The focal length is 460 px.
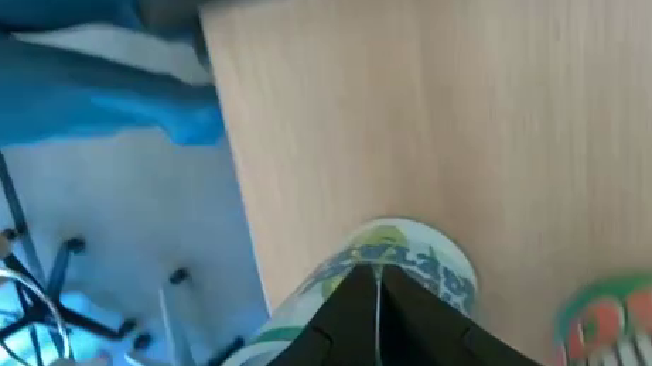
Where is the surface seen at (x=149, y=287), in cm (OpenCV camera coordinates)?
(-64.1, 38.1, 166.0)

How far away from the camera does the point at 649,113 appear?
13.2 centimetres

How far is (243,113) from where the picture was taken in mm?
187

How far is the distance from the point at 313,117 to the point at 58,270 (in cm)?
190.8

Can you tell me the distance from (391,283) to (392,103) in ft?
0.28

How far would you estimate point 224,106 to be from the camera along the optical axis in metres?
0.19

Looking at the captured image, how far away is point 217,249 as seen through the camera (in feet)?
4.84

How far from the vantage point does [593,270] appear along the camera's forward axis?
0.15 m

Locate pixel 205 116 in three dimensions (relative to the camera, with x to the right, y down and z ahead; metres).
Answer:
(-0.285, -0.157, 1.104)

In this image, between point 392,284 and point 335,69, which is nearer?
point 392,284

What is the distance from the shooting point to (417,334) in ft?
0.25

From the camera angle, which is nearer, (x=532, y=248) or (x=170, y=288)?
(x=532, y=248)

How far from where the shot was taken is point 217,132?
1.15 metres

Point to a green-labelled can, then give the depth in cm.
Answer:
(413, 246), 15.8 cm

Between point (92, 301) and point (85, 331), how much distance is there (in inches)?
6.57

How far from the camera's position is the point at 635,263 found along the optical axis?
0.15m

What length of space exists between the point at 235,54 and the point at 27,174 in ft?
6.18
